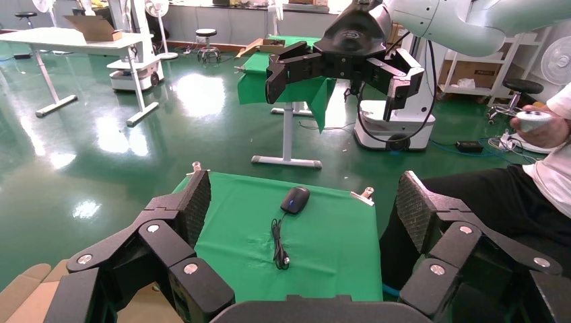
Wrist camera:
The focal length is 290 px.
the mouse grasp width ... 5.9 cm
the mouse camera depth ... 80.3 cm
